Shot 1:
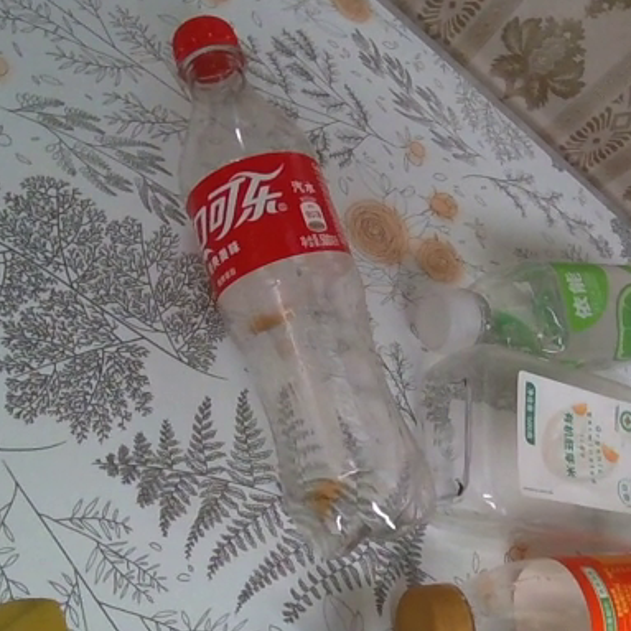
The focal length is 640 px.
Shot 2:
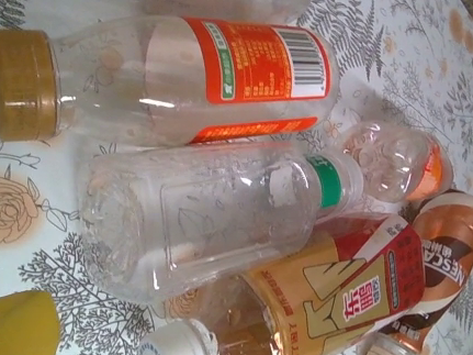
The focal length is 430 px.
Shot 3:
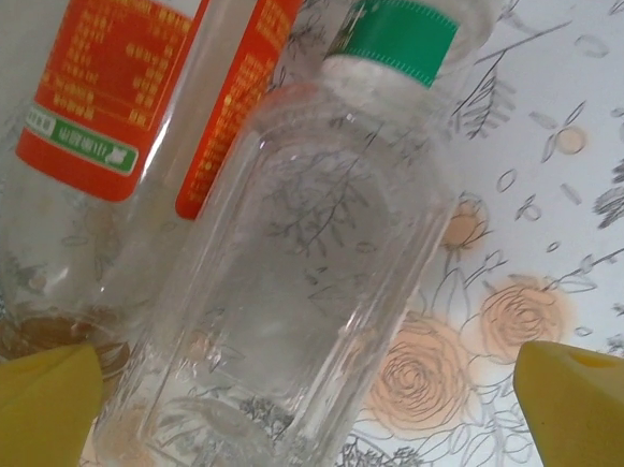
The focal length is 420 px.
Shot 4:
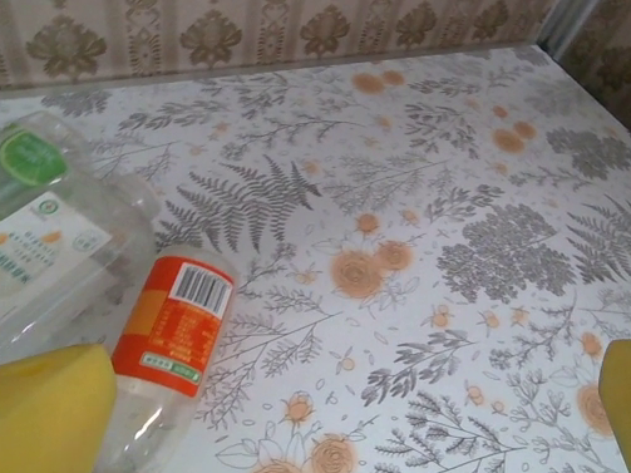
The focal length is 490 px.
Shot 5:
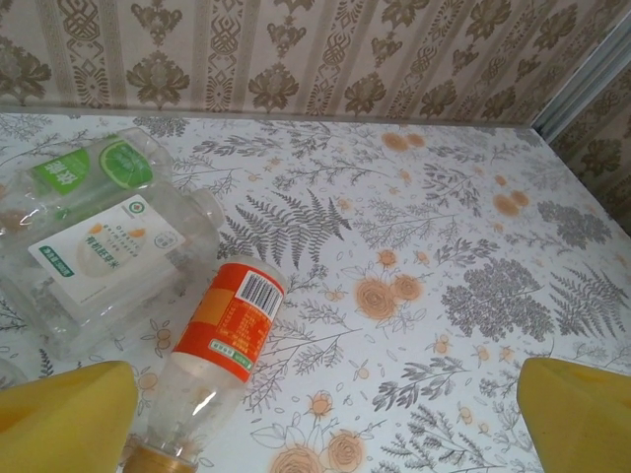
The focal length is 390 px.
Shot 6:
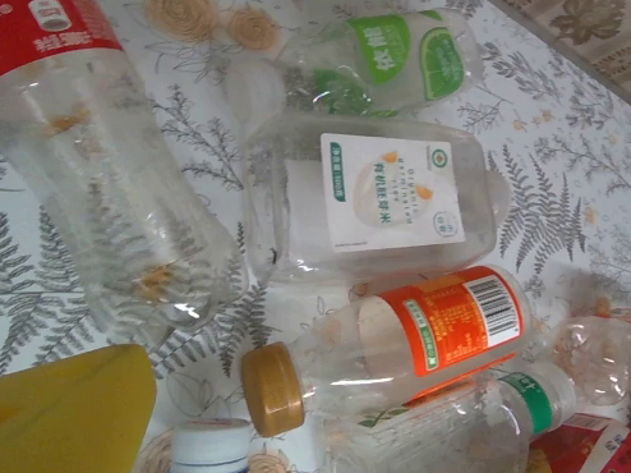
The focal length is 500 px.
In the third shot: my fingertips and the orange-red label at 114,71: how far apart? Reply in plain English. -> Distance from the fingertips to the orange-red label at 114,71: 8.0 cm.
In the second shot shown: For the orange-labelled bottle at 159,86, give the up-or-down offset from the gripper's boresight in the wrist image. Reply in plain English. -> The up/down move of the end effector in its own frame that lines it up with the orange-labelled bottle at 159,86 is 2.1 cm up.
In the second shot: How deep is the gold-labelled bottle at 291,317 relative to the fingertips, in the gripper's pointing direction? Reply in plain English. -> Moving straight along its axis, the tool tip reaches the level of the gold-labelled bottle at 291,317 after 7.3 cm.
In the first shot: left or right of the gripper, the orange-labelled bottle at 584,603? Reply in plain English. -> The orange-labelled bottle at 584,603 lies to the gripper's right.
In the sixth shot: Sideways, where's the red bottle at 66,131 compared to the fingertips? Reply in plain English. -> In the left-right direction, the red bottle at 66,131 is displaced from the claw by 12.8 cm left.
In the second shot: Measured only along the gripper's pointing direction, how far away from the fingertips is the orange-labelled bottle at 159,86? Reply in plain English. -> Along the tool axis, the orange-labelled bottle at 159,86 sits beyond the tool tip by 9.4 cm.
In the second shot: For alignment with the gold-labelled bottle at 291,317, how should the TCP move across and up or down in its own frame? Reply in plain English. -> The planar move that aligns the end effector with the gold-labelled bottle at 291,317 is 1.1 cm right and 8.0 cm down.
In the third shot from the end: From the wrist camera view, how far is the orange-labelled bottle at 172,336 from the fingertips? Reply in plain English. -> The Euclidean distance from the gripper fingertips to the orange-labelled bottle at 172,336 is 21.8 cm.
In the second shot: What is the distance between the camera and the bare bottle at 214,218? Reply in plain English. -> The z-distance from the camera to the bare bottle at 214,218 is 17.7 cm.
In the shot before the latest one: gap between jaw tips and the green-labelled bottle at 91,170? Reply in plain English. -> The gap between the jaw tips and the green-labelled bottle at 91,170 is about 29.4 cm.
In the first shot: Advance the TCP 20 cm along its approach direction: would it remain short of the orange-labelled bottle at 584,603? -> No
